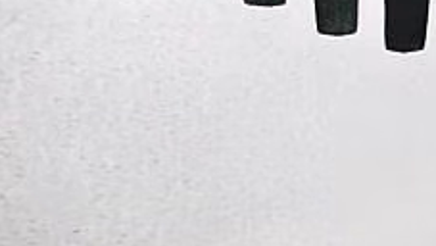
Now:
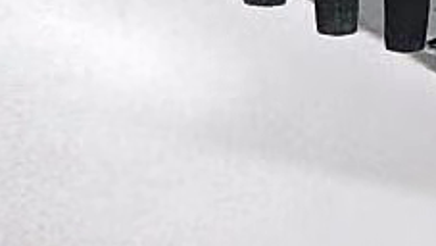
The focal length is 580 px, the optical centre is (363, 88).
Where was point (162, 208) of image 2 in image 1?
[283, 37]
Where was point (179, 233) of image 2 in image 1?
[302, 58]
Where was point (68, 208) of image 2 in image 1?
[206, 48]
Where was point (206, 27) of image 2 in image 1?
out of view
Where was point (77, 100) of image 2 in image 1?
out of view
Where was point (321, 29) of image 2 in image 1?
on the gripper
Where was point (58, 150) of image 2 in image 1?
out of view
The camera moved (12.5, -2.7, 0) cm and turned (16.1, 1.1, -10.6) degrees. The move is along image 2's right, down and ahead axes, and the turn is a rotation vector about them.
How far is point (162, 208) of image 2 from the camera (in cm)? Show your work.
Match in image 1: (283, 37)
Lens distortion: small
Without the rotation = (283, 37) rotated by (-16.1, -1.1, 10.6) degrees = (266, 185)
Disparity in x = 266 - 162 = 104 px
Pixels from centre = 266 - 363 = -97 px
Depth = (focal length * move right - pixels from centre * move ahead) / disparity = (580 * 12.5 - (-97) * 0) / 104 = (7250 - 0) / 104 = 7250 / 104 = 69.7 cm
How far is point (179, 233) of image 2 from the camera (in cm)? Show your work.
Match in image 1: (302, 58)
Lens distortion: small
Without the rotation = (302, 58) rotated by (-16.1, -1.1, 10.6) degrees = (281, 210)
Disparity in x = 281 - 179 = 102 px
Pixels from centre = 281 - 363 = -82 px
Depth = (focal length * move right - pixels from centre * move ahead) / disparity = (580 * 12.5 - (-82) * 0) / 102 = (7250 - 0) / 102 = 7250 / 102 = 71.1 cm
